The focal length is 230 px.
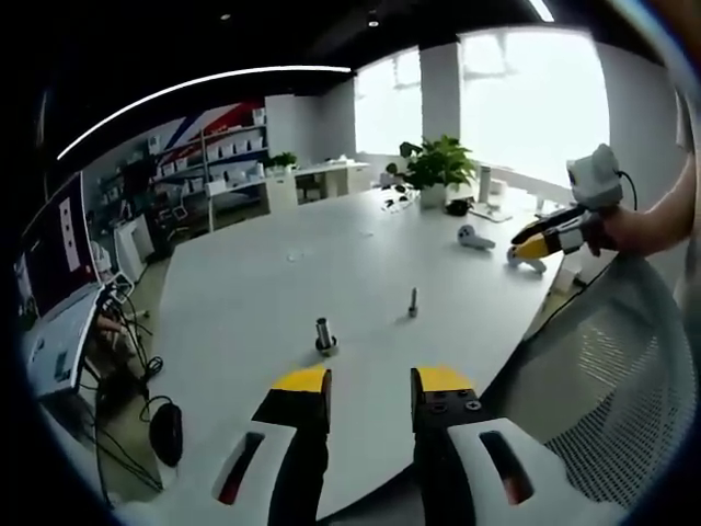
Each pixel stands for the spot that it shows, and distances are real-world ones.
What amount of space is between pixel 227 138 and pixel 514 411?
629.3 centimetres

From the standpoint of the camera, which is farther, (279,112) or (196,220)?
(279,112)

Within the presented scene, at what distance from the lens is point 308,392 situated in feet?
0.257

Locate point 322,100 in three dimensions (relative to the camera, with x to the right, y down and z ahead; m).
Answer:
(-1.177, -4.349, 4.838)

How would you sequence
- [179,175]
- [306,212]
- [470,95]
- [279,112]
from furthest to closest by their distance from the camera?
[279,112] > [179,175] > [470,95] > [306,212]

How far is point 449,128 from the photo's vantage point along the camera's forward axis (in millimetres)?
2439

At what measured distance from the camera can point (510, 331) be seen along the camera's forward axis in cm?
37.4

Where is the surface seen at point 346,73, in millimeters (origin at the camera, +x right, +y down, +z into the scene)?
(-470, -4302, 3836)

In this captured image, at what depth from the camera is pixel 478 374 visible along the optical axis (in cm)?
30.7

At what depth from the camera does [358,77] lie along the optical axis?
11.978ft

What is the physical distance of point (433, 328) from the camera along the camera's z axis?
405mm

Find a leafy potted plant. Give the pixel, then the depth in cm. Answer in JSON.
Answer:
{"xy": [436, 167], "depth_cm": 94.7}

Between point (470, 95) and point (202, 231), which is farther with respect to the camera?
point (202, 231)

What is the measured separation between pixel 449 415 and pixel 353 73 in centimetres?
556.8

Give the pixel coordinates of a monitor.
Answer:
[55, 258]

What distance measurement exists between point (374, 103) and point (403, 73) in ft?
3.028

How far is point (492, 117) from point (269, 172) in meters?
3.193

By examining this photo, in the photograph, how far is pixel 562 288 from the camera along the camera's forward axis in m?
1.692

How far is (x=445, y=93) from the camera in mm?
2245
